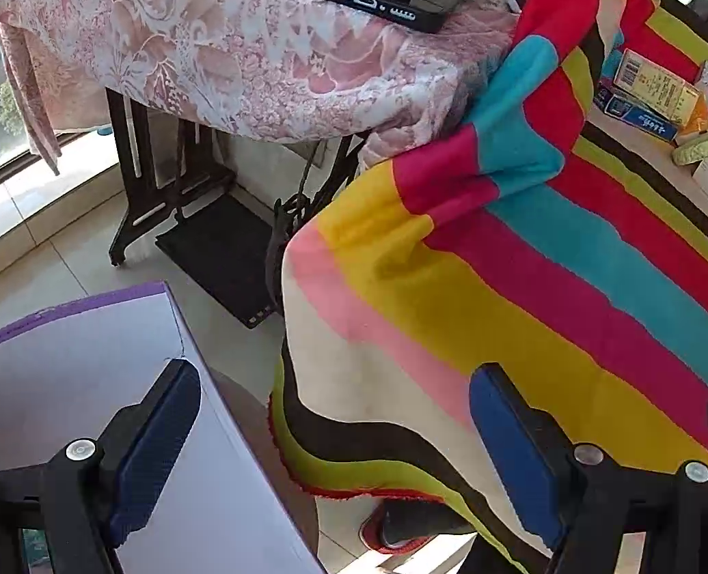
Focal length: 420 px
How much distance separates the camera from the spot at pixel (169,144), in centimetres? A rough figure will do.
80

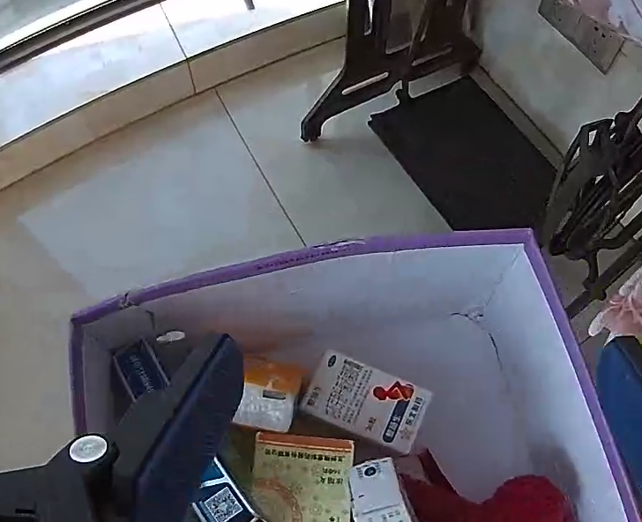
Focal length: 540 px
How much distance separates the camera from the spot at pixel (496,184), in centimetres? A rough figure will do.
85

